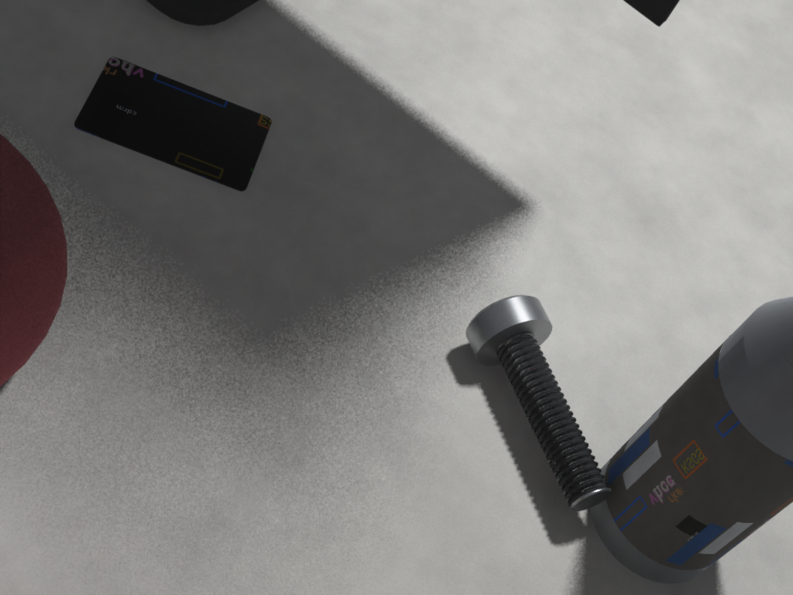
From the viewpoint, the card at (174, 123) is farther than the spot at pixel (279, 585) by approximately 12.0 cm.
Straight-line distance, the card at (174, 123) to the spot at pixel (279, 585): 23.9 cm.
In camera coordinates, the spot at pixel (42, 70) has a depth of 58.8 cm.
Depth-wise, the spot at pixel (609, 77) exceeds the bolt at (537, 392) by 19.5 cm.
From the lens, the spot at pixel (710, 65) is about 77.8 cm away.
